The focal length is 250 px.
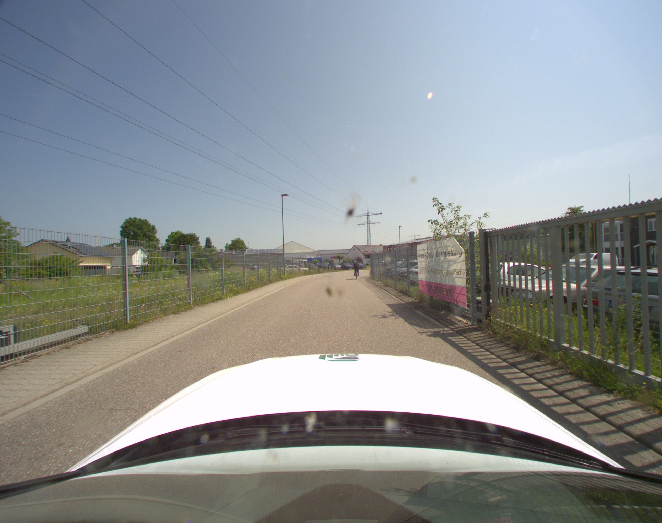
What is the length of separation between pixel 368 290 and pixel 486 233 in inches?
317

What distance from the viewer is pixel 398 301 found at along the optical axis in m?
9.34

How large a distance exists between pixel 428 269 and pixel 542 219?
420cm

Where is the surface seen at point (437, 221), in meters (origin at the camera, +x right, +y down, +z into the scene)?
(2.86, -1.07, 7.00)

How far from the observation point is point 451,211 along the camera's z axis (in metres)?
7.67

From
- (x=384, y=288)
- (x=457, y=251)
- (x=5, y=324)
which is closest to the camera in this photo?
(x=5, y=324)

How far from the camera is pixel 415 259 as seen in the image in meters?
9.44

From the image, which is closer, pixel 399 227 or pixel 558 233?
pixel 558 233

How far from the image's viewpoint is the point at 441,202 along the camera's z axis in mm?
7065

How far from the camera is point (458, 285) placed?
623 cm

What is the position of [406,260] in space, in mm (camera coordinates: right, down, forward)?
(3031, 11, 10596)

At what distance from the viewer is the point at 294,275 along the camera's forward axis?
83.7 ft

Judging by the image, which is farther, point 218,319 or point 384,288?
point 384,288

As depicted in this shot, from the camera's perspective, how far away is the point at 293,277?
80.0ft

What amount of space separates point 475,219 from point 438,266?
64.3 inches

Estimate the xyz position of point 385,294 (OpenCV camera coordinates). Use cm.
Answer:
(227, 155, 1130)

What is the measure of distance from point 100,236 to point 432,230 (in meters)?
8.33

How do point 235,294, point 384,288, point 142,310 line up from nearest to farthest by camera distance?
point 142,310 → point 235,294 → point 384,288

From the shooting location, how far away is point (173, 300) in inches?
314

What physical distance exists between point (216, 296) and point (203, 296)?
0.56 metres

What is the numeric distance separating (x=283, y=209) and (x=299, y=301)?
1492cm

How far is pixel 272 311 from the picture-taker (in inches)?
297

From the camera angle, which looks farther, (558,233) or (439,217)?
(439,217)
